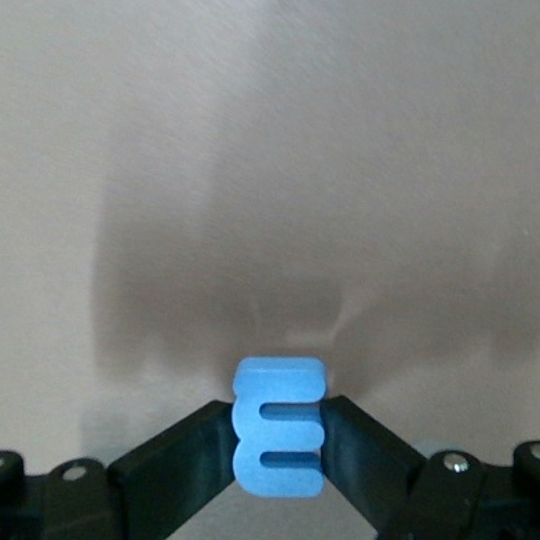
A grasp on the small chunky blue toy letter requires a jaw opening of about 2.3cm.
